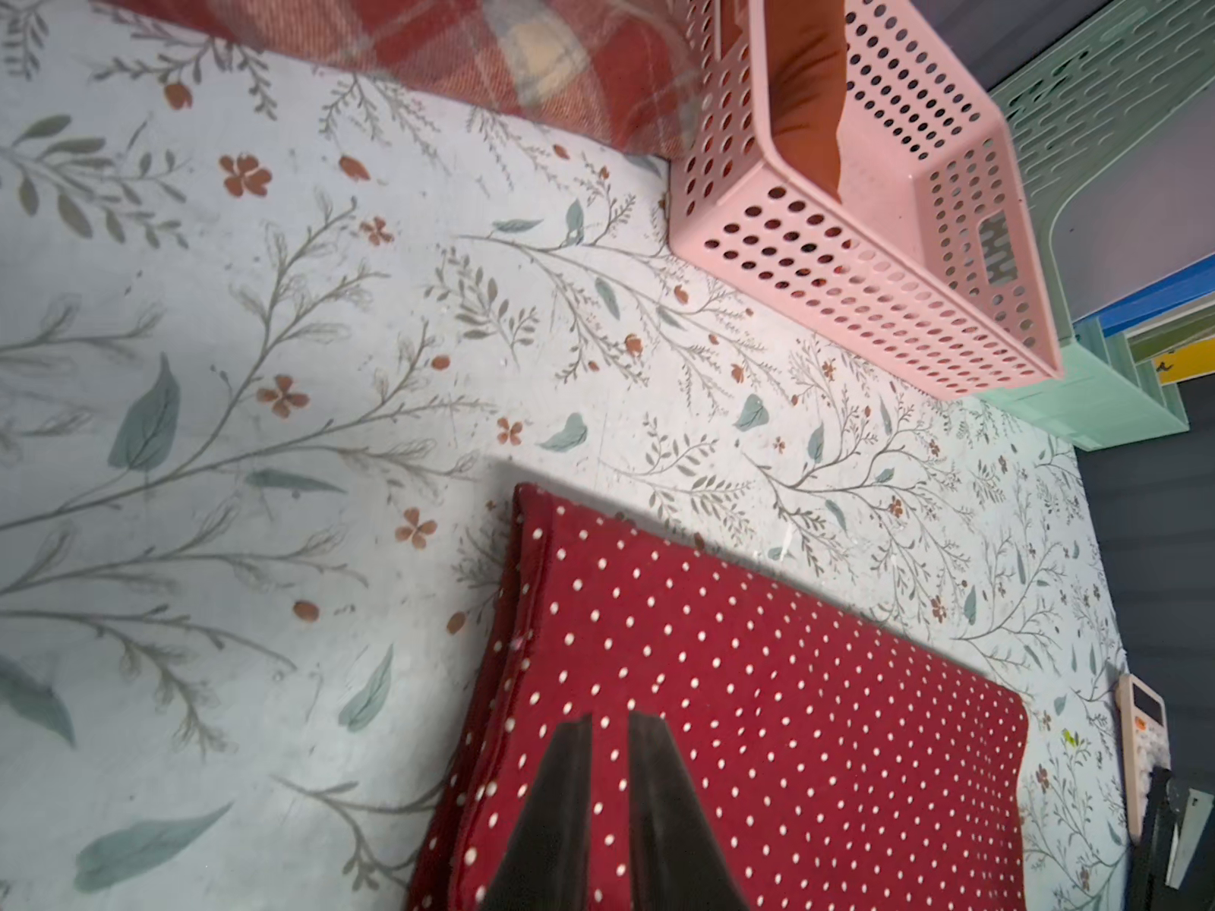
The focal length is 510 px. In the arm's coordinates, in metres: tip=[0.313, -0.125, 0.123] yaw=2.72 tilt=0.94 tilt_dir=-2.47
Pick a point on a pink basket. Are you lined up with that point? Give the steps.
Pink basket: at (905, 270)
Spot straight below the gripper: (440, 696)
Gap right in the picture ≈ 0.223 m
Gap up in the picture ≈ 0.205 m
Picture right, in the arm's axes = (cos(yaw), sin(yaw)) = (cos(2.72), sin(2.72)) = (-0.912, 0.409)
Picture up, in the arm's axes = (-sin(yaw), cos(yaw)) = (-0.409, -0.912)
Move = gap right × picture right + gap up × picture up = 0.223 × (-0.912, 0.409) + 0.205 × (-0.409, -0.912) = (-0.287, -0.096) m
Target = tip + move = (0.313, -0.125) + (-0.287, -0.096) = (0.026, -0.221) m
Length of the move = √((-0.287)² + (-0.096)²) = 0.303 m
Lined up (within 0.02 m)? 0.303 ≥ 0.02, so no
